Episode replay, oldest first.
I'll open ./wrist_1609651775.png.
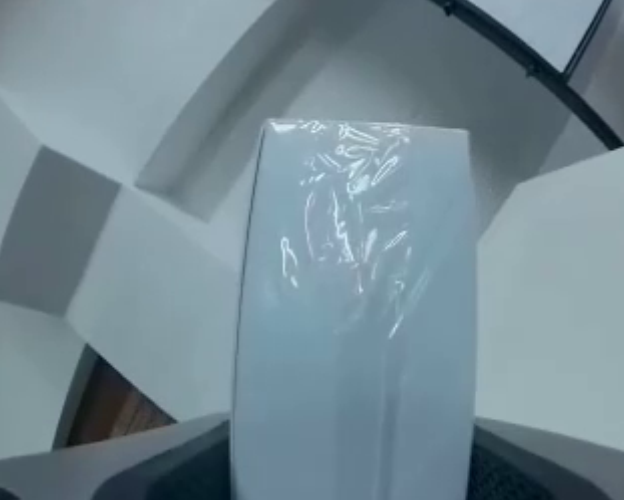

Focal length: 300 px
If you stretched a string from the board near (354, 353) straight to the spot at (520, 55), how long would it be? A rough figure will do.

About 68 cm

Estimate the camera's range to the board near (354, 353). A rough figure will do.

About 7 cm

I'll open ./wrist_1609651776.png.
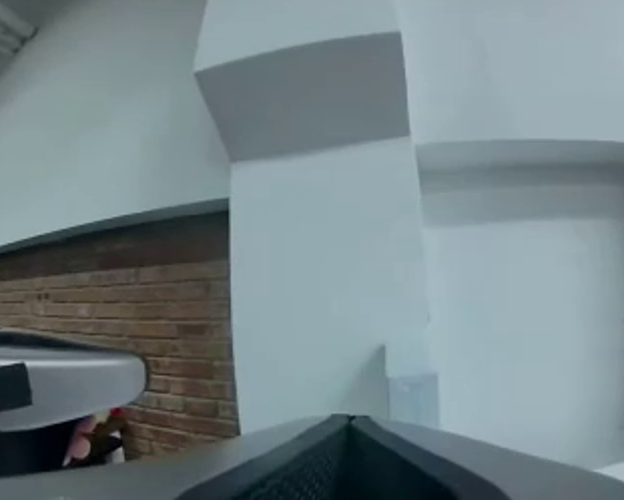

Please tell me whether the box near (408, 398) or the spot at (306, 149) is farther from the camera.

The spot at (306, 149)

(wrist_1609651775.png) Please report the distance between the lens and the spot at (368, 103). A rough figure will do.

About 79 cm

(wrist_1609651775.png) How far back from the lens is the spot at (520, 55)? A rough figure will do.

About 45 cm

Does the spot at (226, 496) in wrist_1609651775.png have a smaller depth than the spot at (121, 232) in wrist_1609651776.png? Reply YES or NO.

YES

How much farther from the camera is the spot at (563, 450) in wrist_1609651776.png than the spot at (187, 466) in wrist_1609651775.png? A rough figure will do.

48 cm

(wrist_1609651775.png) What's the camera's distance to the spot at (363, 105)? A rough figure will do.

About 79 cm

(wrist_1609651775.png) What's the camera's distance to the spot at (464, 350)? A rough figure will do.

About 7 cm

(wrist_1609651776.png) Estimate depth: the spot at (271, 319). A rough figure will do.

About 62 cm

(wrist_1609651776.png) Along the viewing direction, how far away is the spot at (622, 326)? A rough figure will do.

About 54 cm

